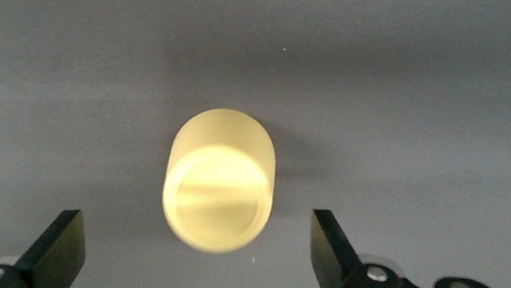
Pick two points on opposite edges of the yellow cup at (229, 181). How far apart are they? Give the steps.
Physical size ≈ 5.7 cm
Opposite edges: (166, 174), (272, 187)
Apparent size = √((272 − 166)² + (187 − 174)²) = 107 px
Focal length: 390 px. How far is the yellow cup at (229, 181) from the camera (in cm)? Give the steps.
Distance from the camera = focal length × physical size ÷ apparent size = 390 × 5.7 ÷ 107 = 20.8 cm
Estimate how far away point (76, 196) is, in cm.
29.3
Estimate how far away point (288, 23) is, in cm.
27.9
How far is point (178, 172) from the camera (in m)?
0.204
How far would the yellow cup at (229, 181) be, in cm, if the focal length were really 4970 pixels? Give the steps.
Distance from the camera = focal length × physical size ÷ apparent size = 4970 × 5.7 ÷ 107 = 264.8 cm
